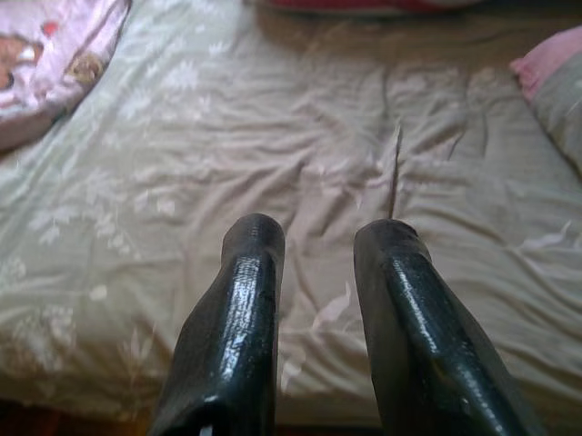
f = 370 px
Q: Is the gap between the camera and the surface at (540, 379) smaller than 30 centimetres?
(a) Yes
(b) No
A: (b) No
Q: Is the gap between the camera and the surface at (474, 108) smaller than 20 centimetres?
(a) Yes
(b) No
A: (b) No
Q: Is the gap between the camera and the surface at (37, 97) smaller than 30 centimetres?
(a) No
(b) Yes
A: (a) No
